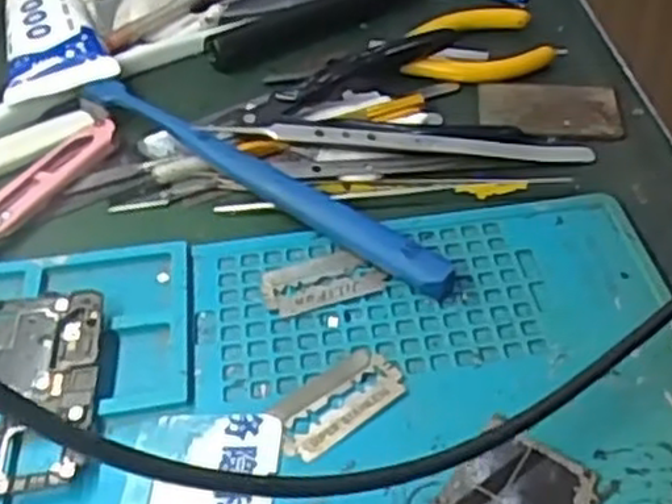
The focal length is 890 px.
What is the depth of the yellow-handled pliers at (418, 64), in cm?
40.5
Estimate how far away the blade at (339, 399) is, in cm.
26.2
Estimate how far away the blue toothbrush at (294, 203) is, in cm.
33.1
